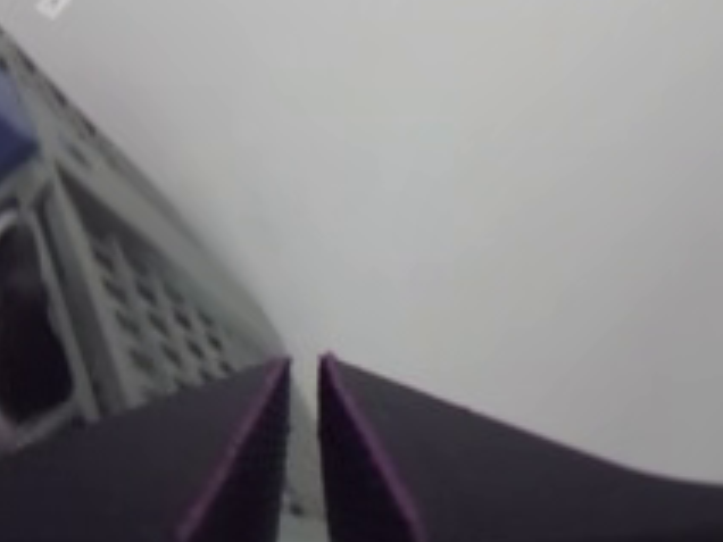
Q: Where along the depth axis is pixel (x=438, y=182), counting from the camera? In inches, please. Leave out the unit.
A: 8.9
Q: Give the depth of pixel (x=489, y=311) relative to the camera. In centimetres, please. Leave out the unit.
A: 20.8
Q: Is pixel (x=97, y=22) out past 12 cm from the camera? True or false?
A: true
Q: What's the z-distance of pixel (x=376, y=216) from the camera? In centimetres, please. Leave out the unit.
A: 22.7
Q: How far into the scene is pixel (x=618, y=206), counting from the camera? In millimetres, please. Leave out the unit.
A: 207
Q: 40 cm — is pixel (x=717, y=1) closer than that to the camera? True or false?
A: true
